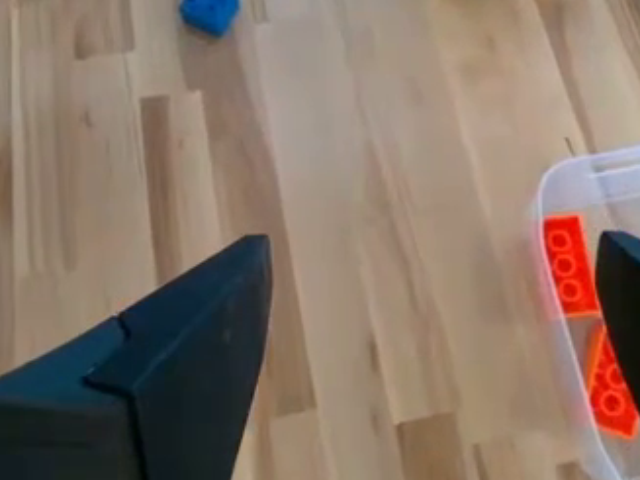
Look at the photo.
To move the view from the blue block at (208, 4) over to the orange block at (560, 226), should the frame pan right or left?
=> Right
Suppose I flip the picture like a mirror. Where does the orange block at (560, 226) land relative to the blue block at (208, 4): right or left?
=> Left
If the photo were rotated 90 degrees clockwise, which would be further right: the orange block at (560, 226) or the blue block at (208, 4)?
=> The blue block
